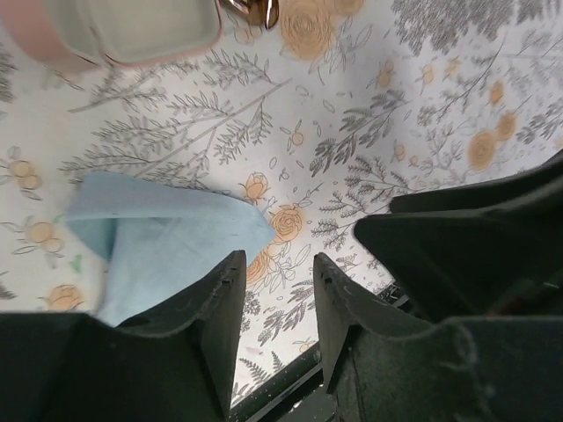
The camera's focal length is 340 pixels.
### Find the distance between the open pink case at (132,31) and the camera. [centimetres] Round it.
19 cm

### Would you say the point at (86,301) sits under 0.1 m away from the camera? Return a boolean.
false

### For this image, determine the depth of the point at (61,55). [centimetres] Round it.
12 cm

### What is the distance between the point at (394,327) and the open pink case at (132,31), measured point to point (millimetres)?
207 mm

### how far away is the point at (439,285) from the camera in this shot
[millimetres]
169 mm

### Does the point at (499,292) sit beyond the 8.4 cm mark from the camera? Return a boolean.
true

